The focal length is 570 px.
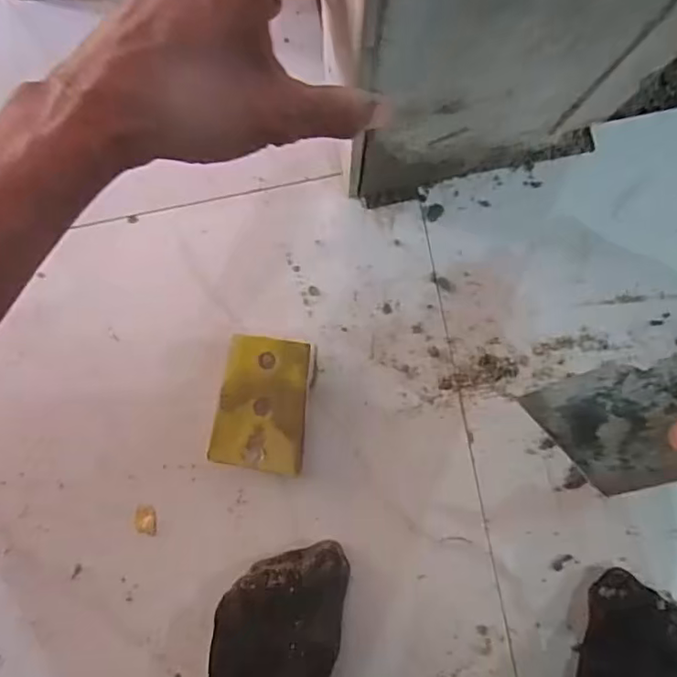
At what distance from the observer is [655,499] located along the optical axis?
19.12 inches

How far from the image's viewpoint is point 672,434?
1.049 ft

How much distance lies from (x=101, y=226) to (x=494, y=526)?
0.418 m

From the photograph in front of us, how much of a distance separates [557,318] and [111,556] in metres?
0.426

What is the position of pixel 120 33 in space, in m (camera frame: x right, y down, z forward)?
(-0.091, -0.128, 0.241)

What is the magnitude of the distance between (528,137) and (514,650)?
41.5cm

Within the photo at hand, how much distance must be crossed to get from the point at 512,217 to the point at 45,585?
1.645ft

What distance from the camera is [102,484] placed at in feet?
1.584

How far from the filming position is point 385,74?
10.69 inches

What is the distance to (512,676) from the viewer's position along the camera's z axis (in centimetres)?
48.0

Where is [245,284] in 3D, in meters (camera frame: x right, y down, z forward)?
(-0.079, -0.046, 0.490)

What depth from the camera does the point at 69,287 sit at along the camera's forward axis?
0.491 m

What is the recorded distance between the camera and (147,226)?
0.493 meters

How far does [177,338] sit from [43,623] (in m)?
0.263

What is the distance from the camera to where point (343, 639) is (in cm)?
47.5

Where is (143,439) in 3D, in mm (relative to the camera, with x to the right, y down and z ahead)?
(-165, 85, 486)

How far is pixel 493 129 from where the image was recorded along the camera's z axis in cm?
39.5

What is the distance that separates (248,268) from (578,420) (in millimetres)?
288
